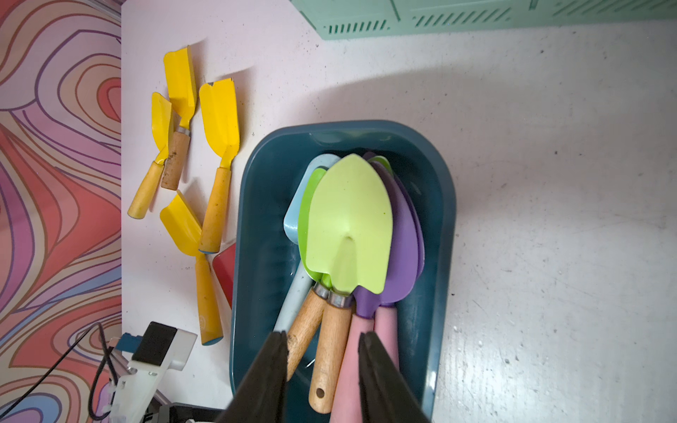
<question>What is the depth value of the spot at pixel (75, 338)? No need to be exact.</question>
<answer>about 51 cm</answer>
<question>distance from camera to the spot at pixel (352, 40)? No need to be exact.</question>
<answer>about 22 cm</answer>
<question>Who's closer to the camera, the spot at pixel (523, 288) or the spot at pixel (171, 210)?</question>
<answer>the spot at pixel (523, 288)</answer>
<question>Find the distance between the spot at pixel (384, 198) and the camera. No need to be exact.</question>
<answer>about 17 cm</answer>
